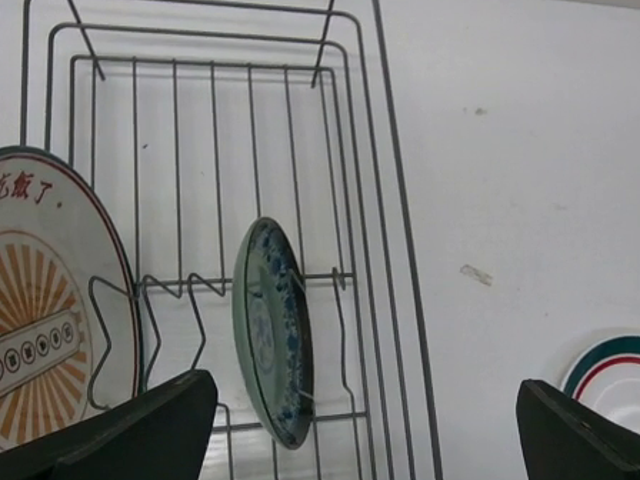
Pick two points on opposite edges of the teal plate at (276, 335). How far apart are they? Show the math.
Actual size ≈ 14.3 cm
Edges: (257, 219), (287, 448)
Size in pixels = √((287 - 257)² + (448 - 219)²) = 231 px
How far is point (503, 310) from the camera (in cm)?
49.2
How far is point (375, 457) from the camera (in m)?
0.435
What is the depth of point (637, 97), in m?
0.590
